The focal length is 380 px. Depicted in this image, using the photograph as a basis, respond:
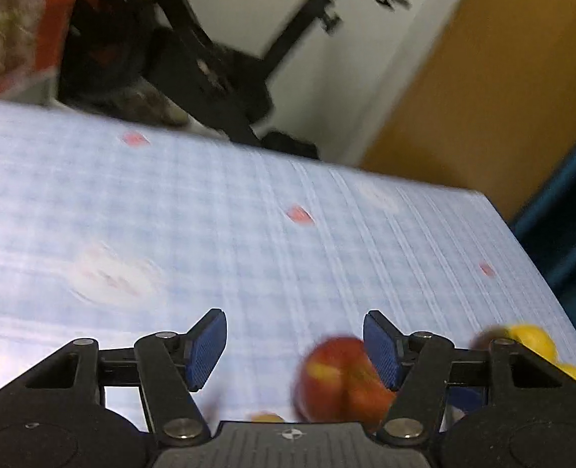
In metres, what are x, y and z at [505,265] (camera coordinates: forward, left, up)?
(0.448, -0.294, -0.043)

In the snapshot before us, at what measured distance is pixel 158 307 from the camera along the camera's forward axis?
0.226 meters

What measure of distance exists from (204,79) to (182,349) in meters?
0.961

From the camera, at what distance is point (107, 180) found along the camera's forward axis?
0.924 feet

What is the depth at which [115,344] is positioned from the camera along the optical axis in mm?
197

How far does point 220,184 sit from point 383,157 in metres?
0.388

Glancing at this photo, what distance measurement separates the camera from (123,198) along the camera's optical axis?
277mm

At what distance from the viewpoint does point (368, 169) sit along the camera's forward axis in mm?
658

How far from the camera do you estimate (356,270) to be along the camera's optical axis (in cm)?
32.5

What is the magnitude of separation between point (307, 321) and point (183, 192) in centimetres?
14.8

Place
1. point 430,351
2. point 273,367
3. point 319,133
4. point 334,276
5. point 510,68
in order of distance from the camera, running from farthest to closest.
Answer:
point 319,133, point 510,68, point 334,276, point 273,367, point 430,351

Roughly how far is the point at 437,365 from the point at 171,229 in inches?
9.14

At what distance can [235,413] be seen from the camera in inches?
7.77

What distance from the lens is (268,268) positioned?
28.6cm

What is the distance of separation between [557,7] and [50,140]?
690 mm

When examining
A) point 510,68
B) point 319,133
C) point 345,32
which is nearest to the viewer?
point 510,68

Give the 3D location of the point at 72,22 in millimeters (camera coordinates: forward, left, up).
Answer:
(848, 641, 621)

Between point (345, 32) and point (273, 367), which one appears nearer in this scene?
point (273, 367)

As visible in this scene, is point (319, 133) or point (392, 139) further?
point (319, 133)

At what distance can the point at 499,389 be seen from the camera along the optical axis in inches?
2.63

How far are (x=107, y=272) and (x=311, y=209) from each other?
0.664 feet

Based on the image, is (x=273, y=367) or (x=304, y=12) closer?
(x=273, y=367)

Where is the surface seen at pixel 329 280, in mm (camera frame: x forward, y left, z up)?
(303, -34, -38)
